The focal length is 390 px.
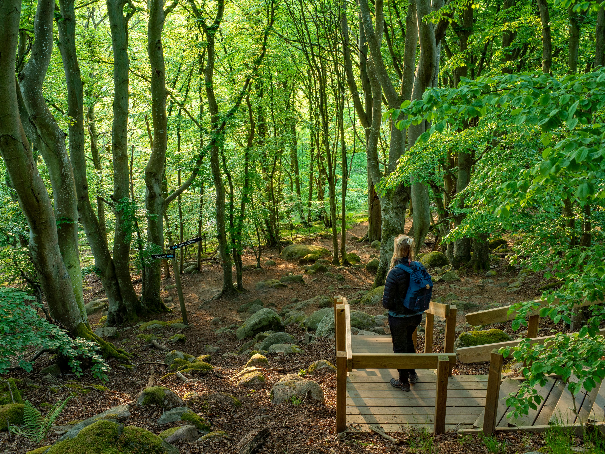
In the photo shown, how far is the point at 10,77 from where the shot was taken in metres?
5.03

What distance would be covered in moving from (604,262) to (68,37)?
10390 mm

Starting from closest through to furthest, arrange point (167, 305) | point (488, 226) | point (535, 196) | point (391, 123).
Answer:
point (535, 196) < point (488, 226) < point (391, 123) < point (167, 305)

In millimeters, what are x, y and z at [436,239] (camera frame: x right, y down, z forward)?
(5009, 479, 14829)

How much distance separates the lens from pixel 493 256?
13.6 m

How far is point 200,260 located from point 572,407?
16923 mm

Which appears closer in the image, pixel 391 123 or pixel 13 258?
pixel 13 258

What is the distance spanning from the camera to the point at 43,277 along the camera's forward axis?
19.2 feet

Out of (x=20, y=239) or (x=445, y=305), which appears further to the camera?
(x=20, y=239)

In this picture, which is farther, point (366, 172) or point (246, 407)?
point (366, 172)

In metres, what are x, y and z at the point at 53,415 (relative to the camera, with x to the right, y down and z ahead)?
(-2.25, 1.71, 3.51)

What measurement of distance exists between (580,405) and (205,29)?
12.8m

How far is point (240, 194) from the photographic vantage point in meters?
16.4

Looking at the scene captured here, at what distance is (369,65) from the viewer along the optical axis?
11.2 meters

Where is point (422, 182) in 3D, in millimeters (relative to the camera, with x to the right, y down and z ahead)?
(2724, -1022, 9013)

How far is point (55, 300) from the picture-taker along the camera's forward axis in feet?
19.6

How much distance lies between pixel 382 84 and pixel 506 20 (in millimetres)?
4645

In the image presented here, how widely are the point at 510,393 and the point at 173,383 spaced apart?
470 cm

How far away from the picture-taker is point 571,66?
22.5 ft

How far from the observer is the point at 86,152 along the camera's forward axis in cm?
1883

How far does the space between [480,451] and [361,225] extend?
25.1 meters

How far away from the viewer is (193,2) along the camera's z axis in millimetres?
12492

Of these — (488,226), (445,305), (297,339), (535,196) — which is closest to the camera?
(535,196)
